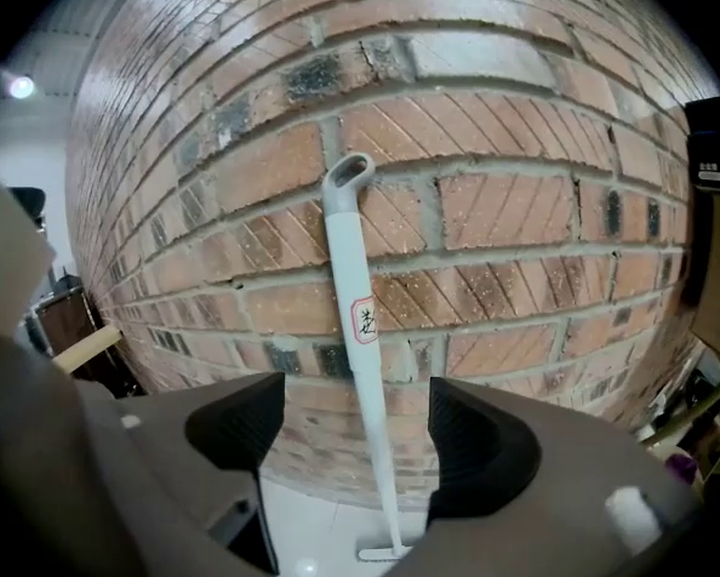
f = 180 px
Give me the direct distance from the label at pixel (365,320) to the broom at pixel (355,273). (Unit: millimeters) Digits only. 30
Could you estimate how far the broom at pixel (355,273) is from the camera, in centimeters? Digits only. 11
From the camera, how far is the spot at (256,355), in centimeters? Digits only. 19
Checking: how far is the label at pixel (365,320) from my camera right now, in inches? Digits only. 4
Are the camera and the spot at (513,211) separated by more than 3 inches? Yes.
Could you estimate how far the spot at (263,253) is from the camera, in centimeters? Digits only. 14
